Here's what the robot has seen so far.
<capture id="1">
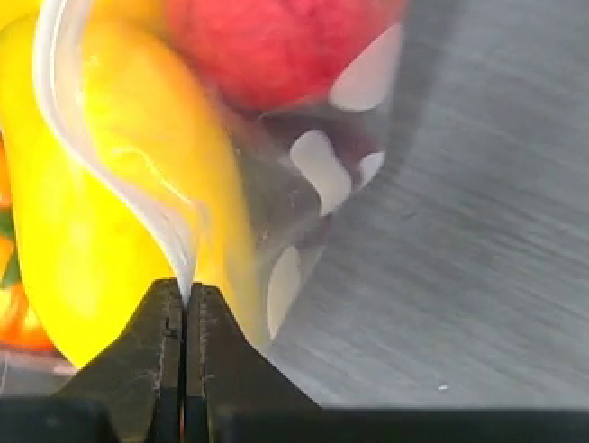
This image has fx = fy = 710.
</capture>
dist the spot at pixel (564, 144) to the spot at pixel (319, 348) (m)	0.131
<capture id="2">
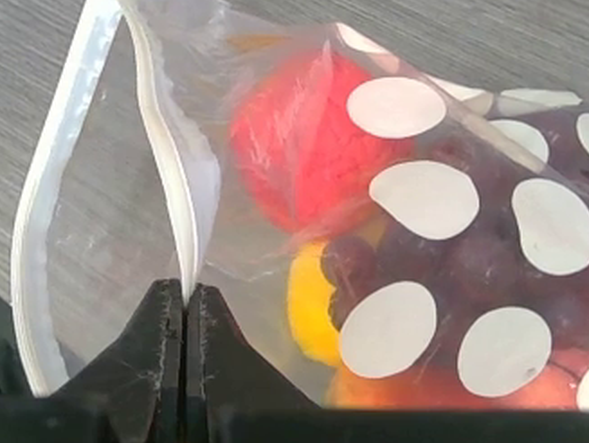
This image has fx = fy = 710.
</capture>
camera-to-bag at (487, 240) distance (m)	0.215
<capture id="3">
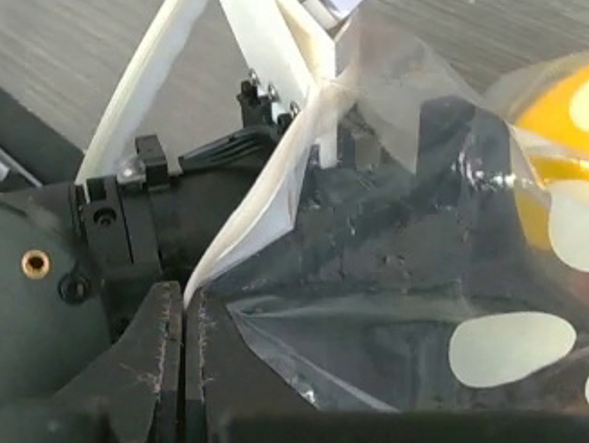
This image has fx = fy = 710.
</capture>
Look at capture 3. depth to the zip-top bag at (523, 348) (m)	0.181
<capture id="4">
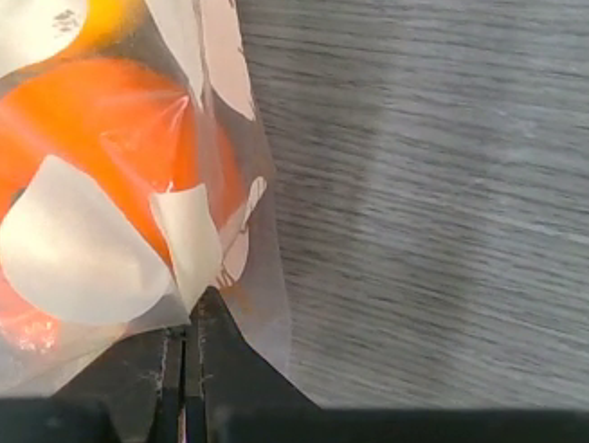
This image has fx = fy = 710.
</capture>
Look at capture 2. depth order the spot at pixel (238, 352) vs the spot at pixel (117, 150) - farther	spot at pixel (117, 150)
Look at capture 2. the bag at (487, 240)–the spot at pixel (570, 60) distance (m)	0.171
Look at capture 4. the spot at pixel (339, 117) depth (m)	0.189
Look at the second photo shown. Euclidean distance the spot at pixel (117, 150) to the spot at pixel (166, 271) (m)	0.069
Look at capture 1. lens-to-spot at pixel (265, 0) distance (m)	0.183
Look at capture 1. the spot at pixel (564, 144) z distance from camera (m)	0.291
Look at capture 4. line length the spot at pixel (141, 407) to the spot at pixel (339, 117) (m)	0.123
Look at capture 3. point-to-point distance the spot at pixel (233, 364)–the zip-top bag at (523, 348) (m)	0.105
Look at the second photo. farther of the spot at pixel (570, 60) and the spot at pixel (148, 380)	spot at pixel (570, 60)
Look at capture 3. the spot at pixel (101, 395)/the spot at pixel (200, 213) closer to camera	spot at pixel (101, 395)
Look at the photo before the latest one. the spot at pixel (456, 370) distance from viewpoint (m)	0.173
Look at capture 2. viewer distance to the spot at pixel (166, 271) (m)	0.346
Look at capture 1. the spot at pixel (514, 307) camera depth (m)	0.297
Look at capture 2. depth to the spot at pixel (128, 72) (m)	0.367
